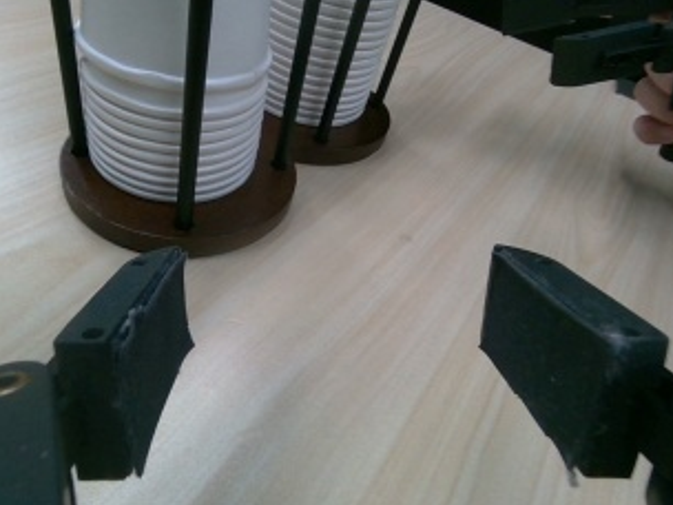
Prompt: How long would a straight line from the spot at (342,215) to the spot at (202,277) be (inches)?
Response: 3.2 inches

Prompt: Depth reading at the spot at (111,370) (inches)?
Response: 2.4 inches

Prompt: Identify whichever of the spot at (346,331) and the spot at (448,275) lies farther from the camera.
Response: the spot at (448,275)

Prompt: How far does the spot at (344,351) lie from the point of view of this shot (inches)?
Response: 7.2 inches

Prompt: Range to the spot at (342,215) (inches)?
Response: 9.4 inches

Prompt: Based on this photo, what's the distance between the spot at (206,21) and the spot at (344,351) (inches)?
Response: 4.8 inches

